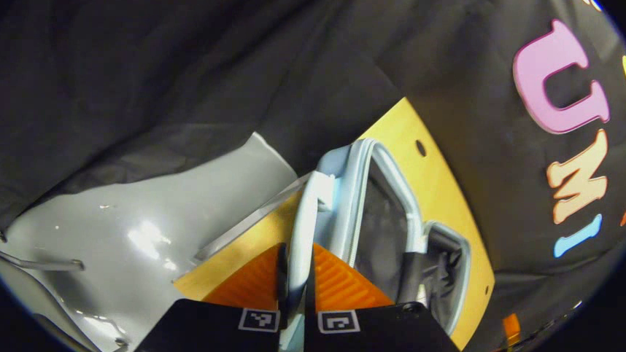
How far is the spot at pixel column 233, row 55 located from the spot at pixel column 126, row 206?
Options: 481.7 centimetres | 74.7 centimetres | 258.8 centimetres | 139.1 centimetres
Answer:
74.7 centimetres
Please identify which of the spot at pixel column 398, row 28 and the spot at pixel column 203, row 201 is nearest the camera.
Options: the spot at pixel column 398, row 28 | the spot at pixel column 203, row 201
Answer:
the spot at pixel column 398, row 28
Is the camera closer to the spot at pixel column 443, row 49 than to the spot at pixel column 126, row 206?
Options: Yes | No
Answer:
Yes
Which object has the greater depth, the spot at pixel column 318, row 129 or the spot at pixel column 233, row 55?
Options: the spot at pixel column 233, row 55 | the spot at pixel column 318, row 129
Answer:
the spot at pixel column 318, row 129
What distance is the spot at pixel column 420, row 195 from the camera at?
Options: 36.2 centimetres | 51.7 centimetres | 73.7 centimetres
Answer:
51.7 centimetres
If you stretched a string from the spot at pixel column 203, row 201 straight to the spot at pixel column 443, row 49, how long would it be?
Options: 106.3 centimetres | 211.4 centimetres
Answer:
106.3 centimetres
